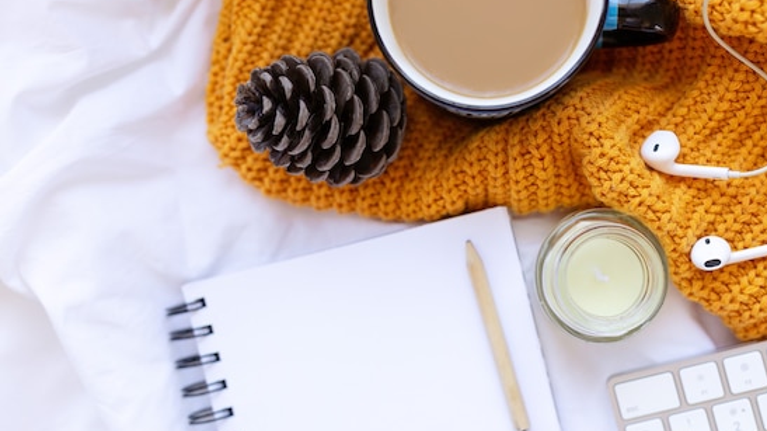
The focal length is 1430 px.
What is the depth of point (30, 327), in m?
0.62
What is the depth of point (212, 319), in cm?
61.6
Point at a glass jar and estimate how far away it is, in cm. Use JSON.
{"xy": [600, 274], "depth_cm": 60.2}
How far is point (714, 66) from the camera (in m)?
0.59
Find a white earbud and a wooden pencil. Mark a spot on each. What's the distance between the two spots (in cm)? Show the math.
White earbud: pixel (724, 253), depth ≈ 57.9 cm
Wooden pencil: pixel (497, 339), depth ≈ 60.4 cm
Gap in the image plane ≈ 9.8 cm
Depth gap = 60.4 - 57.9 = 2.5 cm
Straight-line distance = sqrt(gap in the image plane^2 + depth gap^2) = sqrt(9.8^2 + 2.5^2) = 10.1 cm
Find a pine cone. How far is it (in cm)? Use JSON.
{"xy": [324, 115], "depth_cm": 56.7}
